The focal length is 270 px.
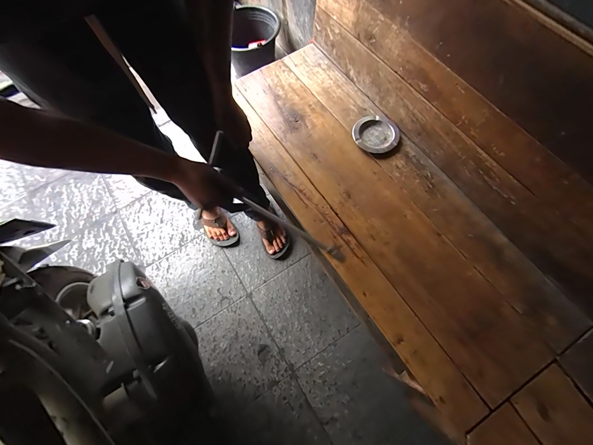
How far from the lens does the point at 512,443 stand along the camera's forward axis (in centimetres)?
47.6

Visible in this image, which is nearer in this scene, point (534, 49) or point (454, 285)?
point (534, 49)

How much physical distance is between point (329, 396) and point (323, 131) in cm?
79.4

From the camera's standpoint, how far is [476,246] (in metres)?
0.59

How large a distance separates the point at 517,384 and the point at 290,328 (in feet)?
1.96

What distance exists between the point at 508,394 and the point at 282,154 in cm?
69.2

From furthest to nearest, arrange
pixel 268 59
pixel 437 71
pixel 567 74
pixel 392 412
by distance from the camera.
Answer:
pixel 268 59, pixel 392 412, pixel 437 71, pixel 567 74

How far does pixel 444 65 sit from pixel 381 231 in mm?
359

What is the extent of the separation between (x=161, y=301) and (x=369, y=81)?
2.471ft

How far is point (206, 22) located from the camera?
419 millimetres

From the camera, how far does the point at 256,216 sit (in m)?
0.96

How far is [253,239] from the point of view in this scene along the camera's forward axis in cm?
101.5

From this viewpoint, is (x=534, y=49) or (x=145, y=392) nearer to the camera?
(x=534, y=49)

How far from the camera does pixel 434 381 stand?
506 mm

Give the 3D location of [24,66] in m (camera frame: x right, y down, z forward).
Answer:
(-0.381, -0.219, 0.373)

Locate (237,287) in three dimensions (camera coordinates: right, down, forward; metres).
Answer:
(-0.214, 0.235, 0.959)

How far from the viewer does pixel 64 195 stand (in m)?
1.10

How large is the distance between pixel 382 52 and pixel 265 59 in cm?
79.3

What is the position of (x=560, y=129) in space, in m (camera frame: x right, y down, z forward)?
(0.426, -0.151, 0.430)

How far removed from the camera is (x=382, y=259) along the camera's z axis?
595 mm

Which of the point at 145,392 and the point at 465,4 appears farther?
the point at 145,392

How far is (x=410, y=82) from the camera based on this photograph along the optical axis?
618 mm

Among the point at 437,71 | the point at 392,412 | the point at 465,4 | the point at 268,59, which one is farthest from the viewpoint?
the point at 268,59
